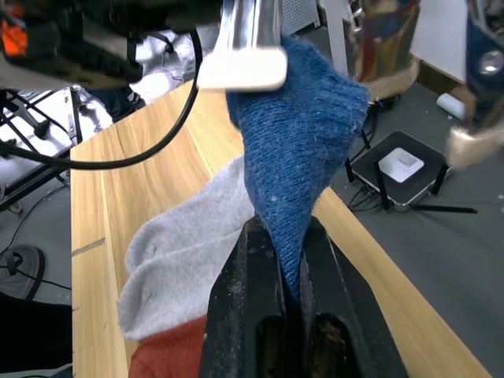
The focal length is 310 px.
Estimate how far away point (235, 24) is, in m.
0.087
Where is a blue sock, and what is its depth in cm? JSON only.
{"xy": [300, 127], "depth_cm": 8.5}
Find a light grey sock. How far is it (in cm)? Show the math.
Pixel: (179, 251)
Edges: (138, 340), (220, 170)
Span in the image = sqrt((220 - 138)^2 + (340 - 170)^2) = 189 px
Physical span ≈ 19.4 cm
Depth = focal length * physical span / span in the image = 310 * 19.4 / 189 = 31.8 cm
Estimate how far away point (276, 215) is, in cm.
7.4
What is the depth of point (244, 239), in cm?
7.4
